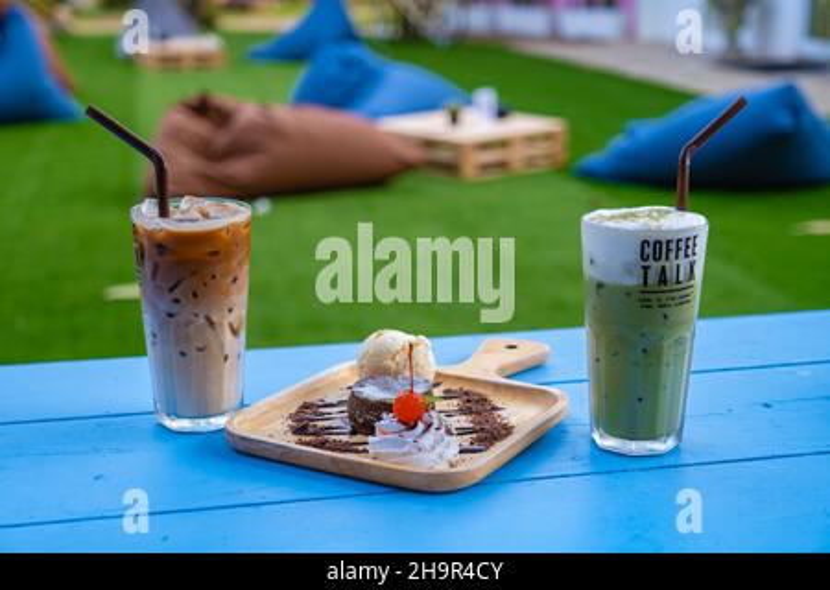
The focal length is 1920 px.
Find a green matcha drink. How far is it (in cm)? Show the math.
Position in the image: (640, 323)
Opposite edges: (635, 454), (646, 207)
Size in pixels = sqrt((646 - 635)**2 + (454 - 207)**2) = 247 px
Actual size ~ 15.3 cm
Depth = focal length * actual size / size in pixels = 1920 * 15.3 / 247 = 118.9 cm
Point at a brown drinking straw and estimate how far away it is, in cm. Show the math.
Position in the image: (698, 144)
Opposite edges: (677, 209), (738, 96)
Size in pixels = sqrt((738 - 677)**2 + (209 - 96)**2) = 128 px
Actual size ~ 7.8 cm
Depth = focal length * actual size / size in pixels = 1920 * 7.8 / 128 = 117.0 cm
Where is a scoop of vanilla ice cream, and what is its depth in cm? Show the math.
Position in the image: (395, 354)
Opposite edges: (360, 353), (434, 358)
Size in pixels = sqrt((434 - 360)**2 + (358 - 353)**2) = 74 px
Actual size ~ 4.9 cm
Depth = focal length * actual size / size in pixels = 1920 * 4.9 / 74 = 127.1 cm
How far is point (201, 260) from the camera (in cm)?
122.1
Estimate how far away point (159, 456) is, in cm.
120.9
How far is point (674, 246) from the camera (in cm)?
115.9
